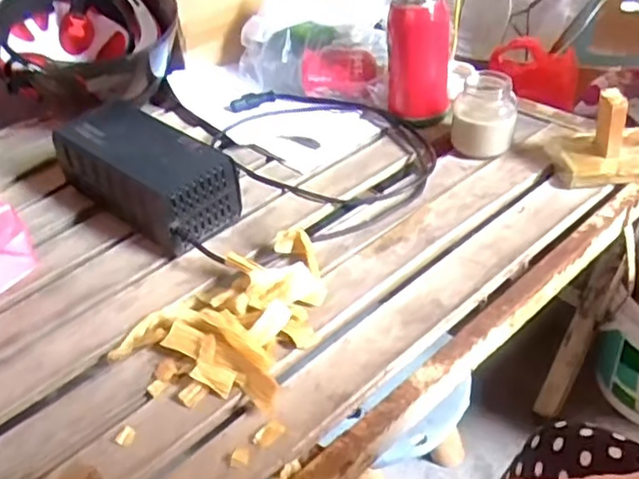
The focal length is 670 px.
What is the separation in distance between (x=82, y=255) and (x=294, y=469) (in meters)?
0.375

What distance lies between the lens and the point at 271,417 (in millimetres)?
560

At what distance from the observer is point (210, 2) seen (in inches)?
37.85

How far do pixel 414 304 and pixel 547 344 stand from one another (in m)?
0.426

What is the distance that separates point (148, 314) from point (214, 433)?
0.153 meters

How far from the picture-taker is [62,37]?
1.038m

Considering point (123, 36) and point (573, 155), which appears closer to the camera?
point (573, 155)

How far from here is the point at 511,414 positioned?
1.006 metres

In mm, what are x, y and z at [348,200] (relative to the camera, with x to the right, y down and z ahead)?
(34, -46, 795)

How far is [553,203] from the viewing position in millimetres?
752

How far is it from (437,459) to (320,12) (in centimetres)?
68.5

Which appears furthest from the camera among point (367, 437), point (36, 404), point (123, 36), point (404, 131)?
point (123, 36)

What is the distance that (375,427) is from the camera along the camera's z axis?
0.548 metres

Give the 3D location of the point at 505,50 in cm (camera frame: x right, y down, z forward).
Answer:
(33.5, -34.1, 120.8)

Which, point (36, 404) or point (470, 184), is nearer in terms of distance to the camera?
point (36, 404)

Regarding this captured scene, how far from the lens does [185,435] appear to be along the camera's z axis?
0.561 m

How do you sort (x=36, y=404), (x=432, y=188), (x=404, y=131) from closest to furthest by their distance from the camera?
1. (x=36, y=404)
2. (x=432, y=188)
3. (x=404, y=131)

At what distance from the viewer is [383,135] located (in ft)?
2.897

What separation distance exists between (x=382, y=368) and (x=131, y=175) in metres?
0.337

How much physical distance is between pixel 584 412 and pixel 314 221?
0.582 metres

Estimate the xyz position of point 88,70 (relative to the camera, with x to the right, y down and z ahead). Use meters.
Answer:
(-0.295, -0.217, 0.858)

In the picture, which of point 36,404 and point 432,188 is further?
point 432,188

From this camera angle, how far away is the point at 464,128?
2.639 ft
